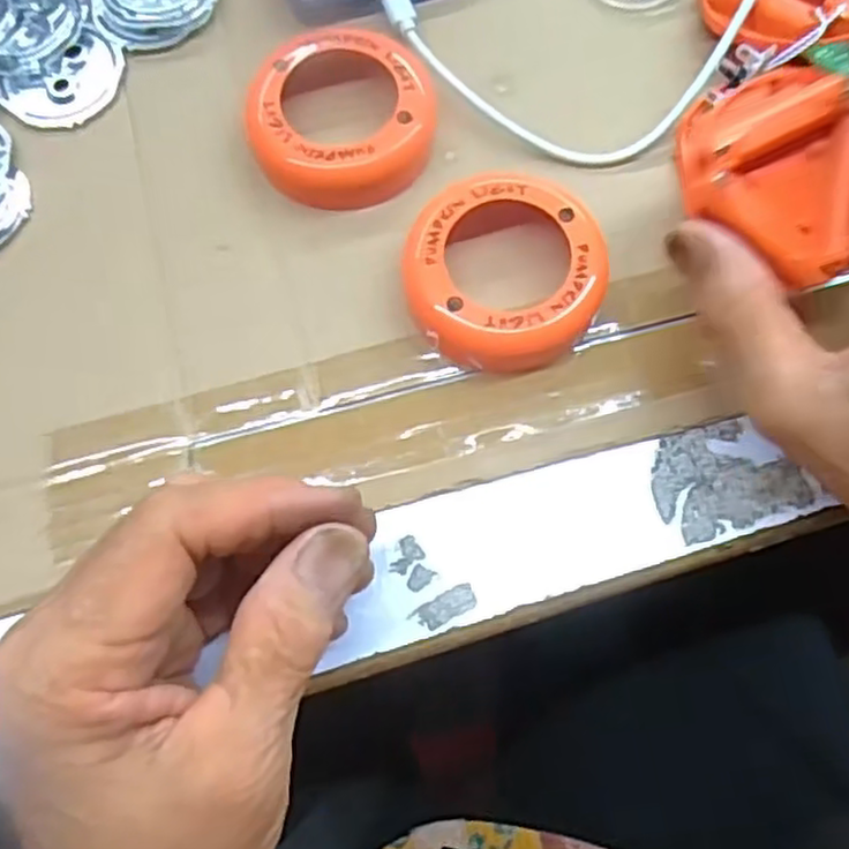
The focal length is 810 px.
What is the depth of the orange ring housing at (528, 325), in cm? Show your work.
Opposite edges: (400, 270), (610, 270)
Physical size ≈ 7.1 cm
Apparent size = 610 - 400 = 210 px
Depth = focal length * physical size / apparent size = 810 * 7.1 / 210 = 27.4 cm
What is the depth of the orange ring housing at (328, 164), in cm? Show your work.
Opposite edges: (244, 118), (436, 118)
Physical size ≈ 7.0 cm
Apparent size = 436 - 244 = 192 px
Depth = focal length * physical size / apparent size = 810 * 7.0 / 192 = 29.5 cm
